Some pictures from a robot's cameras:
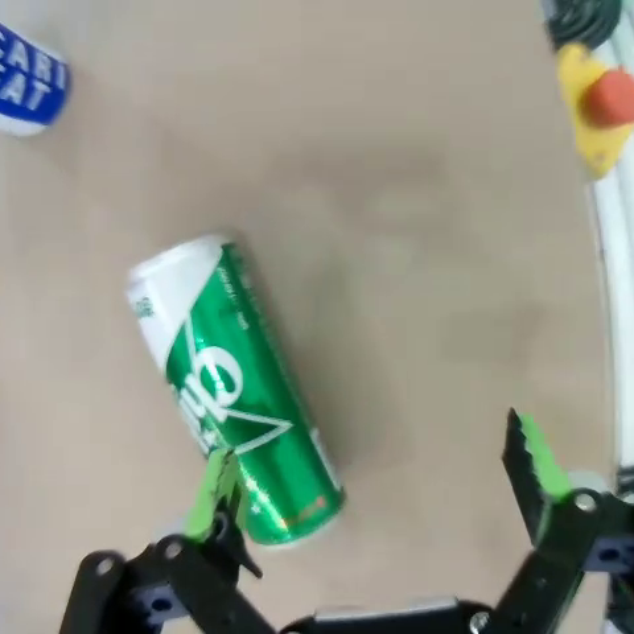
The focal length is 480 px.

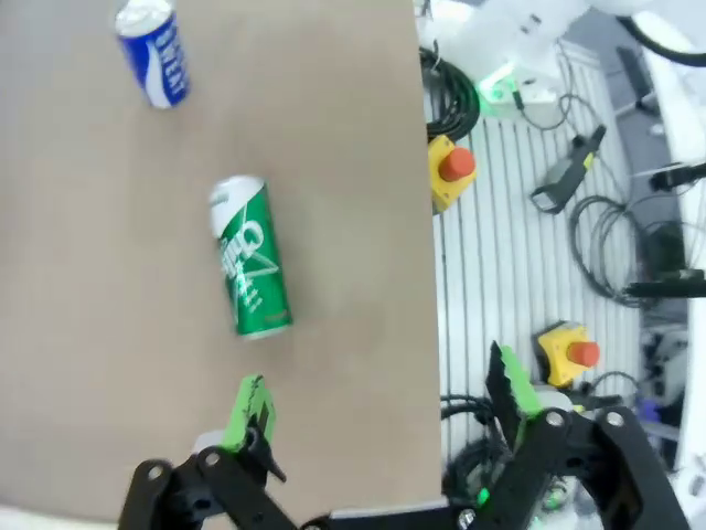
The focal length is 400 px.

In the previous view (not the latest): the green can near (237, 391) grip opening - 4.6 cm
